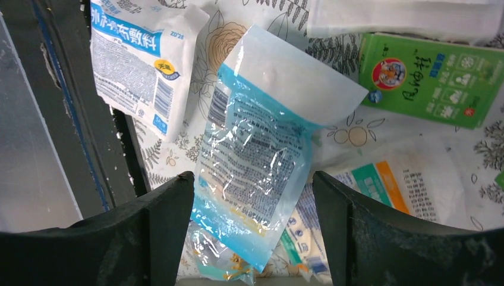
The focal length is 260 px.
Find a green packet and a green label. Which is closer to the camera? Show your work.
Green packet: at (432, 80), depth ≈ 11.9 cm
Green label: at (368, 179), depth ≈ 15.8 cm
Comparison: 11.9 < 15.8
Closer: green packet
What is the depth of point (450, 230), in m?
0.068
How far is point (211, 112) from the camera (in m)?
0.170
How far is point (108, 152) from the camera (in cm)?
27.3
